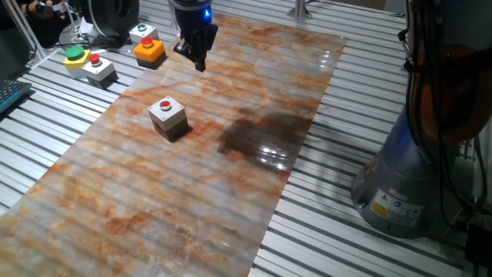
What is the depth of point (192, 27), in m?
0.717
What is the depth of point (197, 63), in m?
0.810
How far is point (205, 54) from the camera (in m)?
0.812
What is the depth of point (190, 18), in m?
0.701
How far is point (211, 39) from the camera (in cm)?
80.7
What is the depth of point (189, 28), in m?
0.721
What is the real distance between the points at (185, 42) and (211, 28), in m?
0.085
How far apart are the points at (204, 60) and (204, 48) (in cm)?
3.2
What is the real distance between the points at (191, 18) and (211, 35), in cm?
10.8
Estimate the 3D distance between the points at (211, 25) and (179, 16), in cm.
10.3
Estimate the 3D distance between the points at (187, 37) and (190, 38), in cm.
1.0
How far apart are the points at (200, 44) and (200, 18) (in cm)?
7.4
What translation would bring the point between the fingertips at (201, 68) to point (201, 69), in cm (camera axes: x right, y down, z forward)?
0.2, 0.5, -1.4
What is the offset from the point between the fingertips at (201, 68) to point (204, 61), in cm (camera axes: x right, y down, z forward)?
1.0, -1.4, -2.0
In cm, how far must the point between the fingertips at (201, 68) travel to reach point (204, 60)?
2.9
